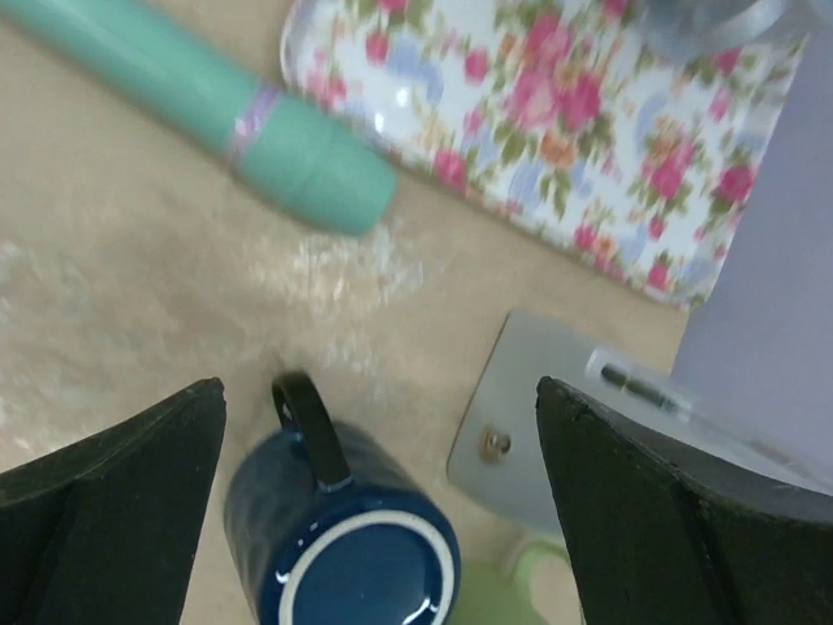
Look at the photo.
### Suppose a haze effect is added that grows stronger toward the top of the picture; which of the dark blue glossy mug or the teal cylinder at (302, 162) looks hazier?
the teal cylinder

### Suppose the picture is drawn on a screen starting at its bottom row. Which shows up first, the dark blue glossy mug or the teal cylinder at (302, 162)?
the dark blue glossy mug

